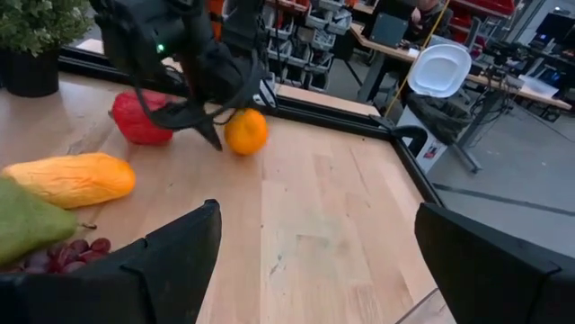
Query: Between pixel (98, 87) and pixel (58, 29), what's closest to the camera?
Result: pixel (58, 29)
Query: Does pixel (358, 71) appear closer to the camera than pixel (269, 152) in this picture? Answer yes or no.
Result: no
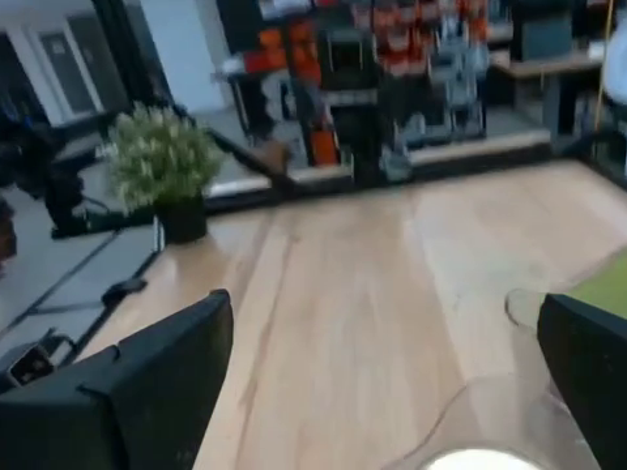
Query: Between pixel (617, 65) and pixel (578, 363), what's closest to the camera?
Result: pixel (578, 363)
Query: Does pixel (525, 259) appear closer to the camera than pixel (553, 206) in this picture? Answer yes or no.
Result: yes
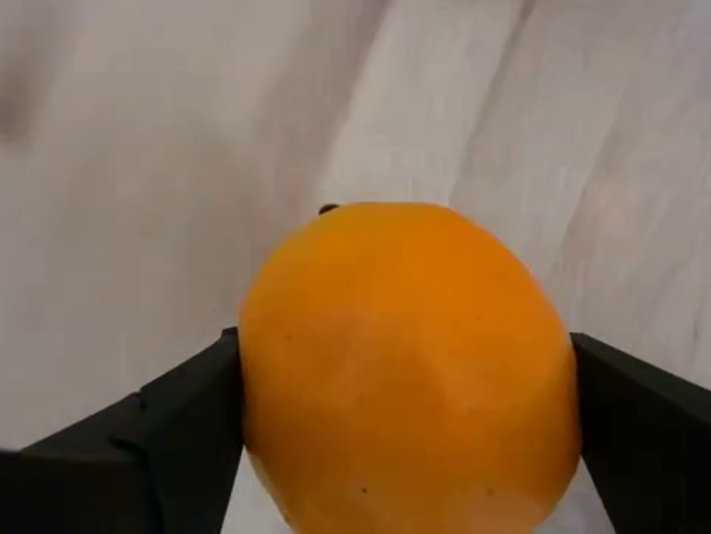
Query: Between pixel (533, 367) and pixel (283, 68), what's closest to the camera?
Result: pixel (533, 367)
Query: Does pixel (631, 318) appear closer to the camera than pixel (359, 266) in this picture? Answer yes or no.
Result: no
